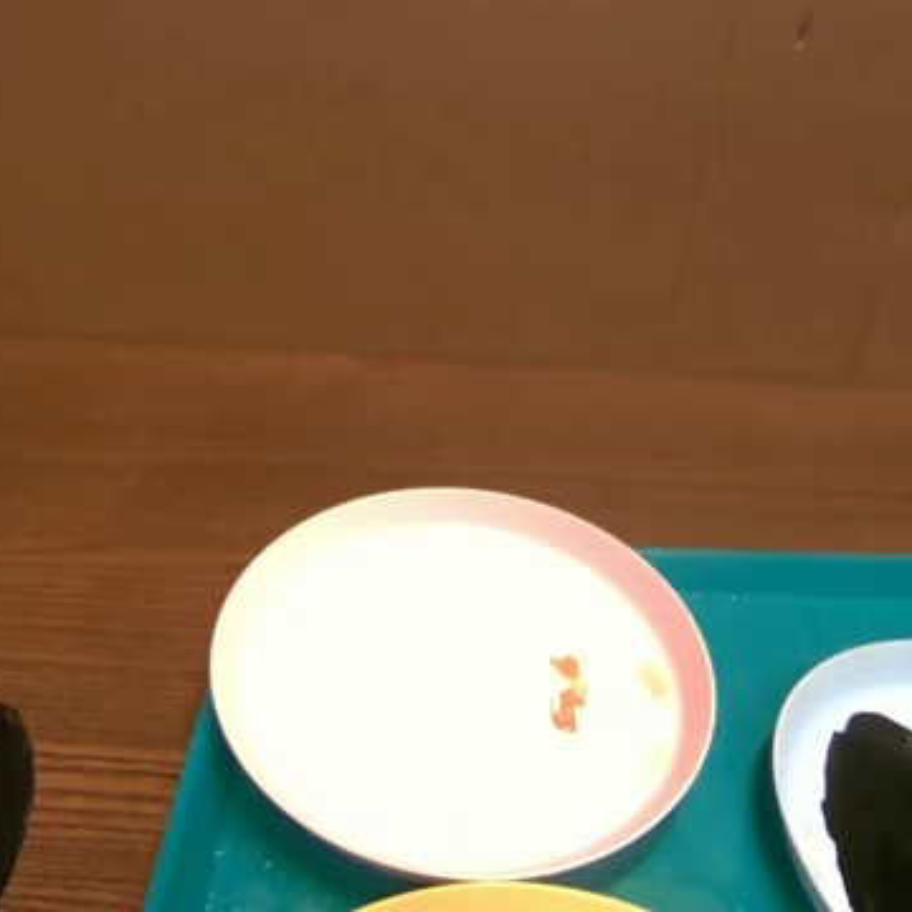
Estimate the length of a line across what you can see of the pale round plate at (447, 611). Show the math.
Real size ~ 18.3 cm
Edge pixels: (211, 684), (713, 684)
Apparent size = 713 - 211 = 502 px
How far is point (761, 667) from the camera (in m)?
0.350
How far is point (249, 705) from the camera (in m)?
0.291
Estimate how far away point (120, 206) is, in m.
0.572
